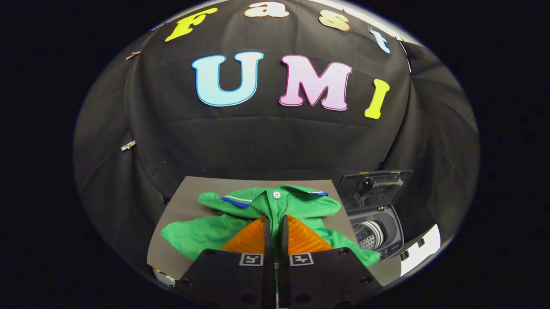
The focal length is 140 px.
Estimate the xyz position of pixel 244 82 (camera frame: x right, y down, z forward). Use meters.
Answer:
(-0.144, -0.384, 0.507)

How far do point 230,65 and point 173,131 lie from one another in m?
0.480

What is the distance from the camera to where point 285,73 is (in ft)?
1.654

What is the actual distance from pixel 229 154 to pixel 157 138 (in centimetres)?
46.9

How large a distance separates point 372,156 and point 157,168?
4.934ft

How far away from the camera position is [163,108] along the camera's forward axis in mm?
489

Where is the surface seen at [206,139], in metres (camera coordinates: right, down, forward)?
(-0.363, -0.121, 0.646)

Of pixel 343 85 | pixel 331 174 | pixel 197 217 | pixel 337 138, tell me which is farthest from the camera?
pixel 331 174

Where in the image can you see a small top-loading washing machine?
(393, 238)

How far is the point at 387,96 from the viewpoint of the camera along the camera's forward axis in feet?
1.915

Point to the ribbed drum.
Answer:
[370, 234]

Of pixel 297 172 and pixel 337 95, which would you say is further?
pixel 297 172

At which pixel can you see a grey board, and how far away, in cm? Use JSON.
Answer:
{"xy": [182, 201], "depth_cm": 24.8}

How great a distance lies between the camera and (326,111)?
636 mm

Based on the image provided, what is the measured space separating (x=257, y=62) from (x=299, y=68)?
18.8cm

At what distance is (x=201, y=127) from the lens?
604 mm

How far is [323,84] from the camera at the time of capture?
55.0cm

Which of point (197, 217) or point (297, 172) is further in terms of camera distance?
point (297, 172)

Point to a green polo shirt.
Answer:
(214, 229)

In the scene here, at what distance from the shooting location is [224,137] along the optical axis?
655mm

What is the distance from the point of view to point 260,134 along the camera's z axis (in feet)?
2.208
